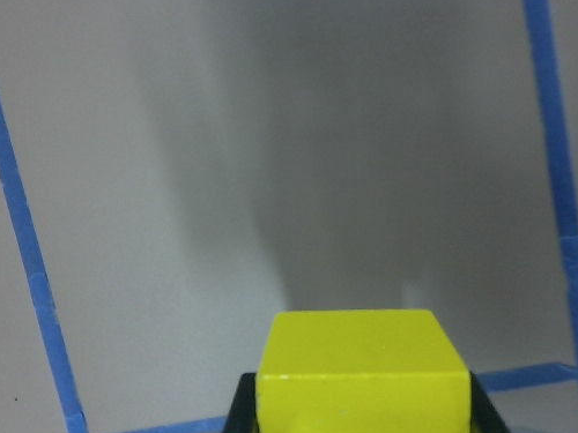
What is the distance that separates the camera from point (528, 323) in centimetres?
23.3

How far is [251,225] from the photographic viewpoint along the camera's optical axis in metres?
0.241

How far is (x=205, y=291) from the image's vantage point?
247 millimetres

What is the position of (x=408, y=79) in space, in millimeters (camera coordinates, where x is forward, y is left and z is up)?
(224, -51, 58)

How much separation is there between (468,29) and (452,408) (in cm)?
15.8

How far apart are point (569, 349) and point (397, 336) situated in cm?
12.8

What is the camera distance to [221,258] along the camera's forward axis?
0.802ft

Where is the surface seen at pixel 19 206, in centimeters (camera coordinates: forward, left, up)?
(25.0, 12.3, 0.5)

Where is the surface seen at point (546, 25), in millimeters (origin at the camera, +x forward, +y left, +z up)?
(215, -106, 79)

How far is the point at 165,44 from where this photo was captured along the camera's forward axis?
234mm

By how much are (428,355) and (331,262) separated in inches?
4.10

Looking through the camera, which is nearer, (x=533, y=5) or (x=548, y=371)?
(x=533, y=5)

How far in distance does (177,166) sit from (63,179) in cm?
5.3

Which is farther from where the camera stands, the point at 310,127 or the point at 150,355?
the point at 150,355

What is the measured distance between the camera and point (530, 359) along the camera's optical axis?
0.235m

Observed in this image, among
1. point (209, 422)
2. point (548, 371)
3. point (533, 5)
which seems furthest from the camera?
point (209, 422)

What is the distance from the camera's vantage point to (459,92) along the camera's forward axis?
22.3cm

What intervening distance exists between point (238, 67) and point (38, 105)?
0.092 meters

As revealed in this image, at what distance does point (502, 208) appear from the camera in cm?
22.7

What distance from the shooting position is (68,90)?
24.1cm

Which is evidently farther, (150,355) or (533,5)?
(150,355)

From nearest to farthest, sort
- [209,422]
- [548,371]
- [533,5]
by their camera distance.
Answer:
1. [533,5]
2. [548,371]
3. [209,422]
